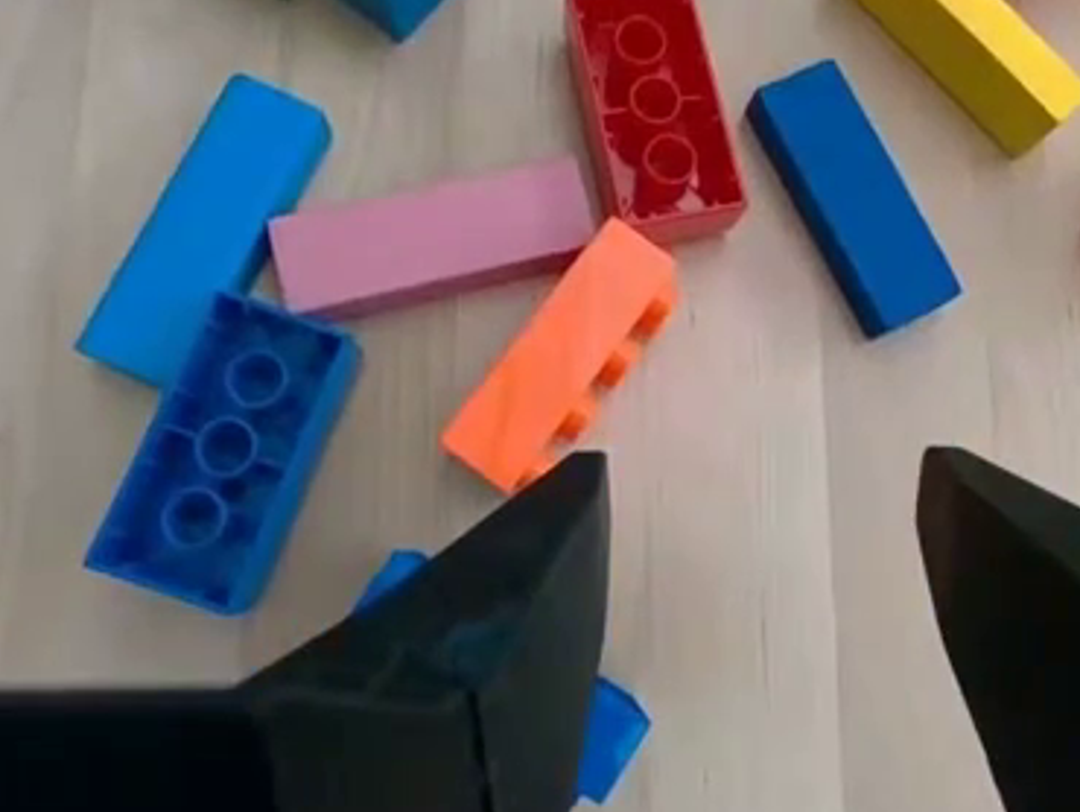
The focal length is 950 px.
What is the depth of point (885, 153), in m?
0.25
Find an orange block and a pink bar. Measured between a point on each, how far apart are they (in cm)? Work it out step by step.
Orange block: at (570, 354), depth ≈ 20.7 cm
Pink bar: at (383, 252), depth ≈ 22.3 cm
Offset across the image ≈ 5.2 cm
Depth offset = 22.3 - 20.7 = 1.6 cm
Distance = sqrt(offset across the image^2 + depth offset^2) = sqrt(5.2^2 + 1.6^2) = 5.4 cm
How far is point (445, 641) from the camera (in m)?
0.06
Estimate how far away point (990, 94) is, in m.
0.26
